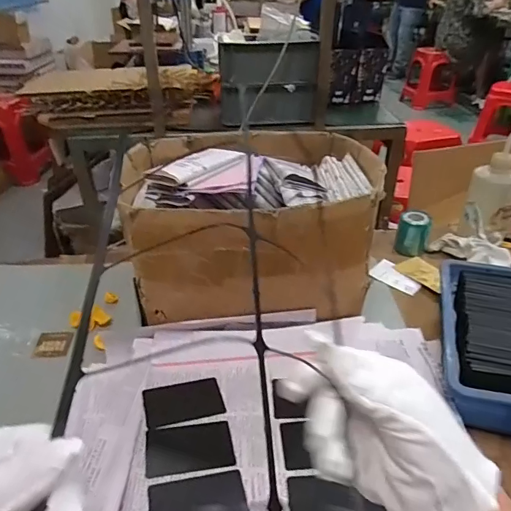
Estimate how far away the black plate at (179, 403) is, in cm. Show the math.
Edge pixels: (143, 409), (221, 395)
Physical size ≈ 8.9 cm
Size in pixels = √((221 − 143)² + (409 − 395)²) = 79 px
Focal length ≈ 430 px
Depth = focal length × physical size / size in pixels = 430 × 8.9 / 79 = 48.4 cm
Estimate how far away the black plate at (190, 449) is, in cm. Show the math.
Edge pixels: (145, 456), (232, 443)
Physical size ≈ 8.8 cm
Size in pixels = √((232 − 145)² + (456 − 443)²) = 88 px
Depth = focal length × physical size / size in pixels = 430 × 8.8 / 88 = 43.0 cm
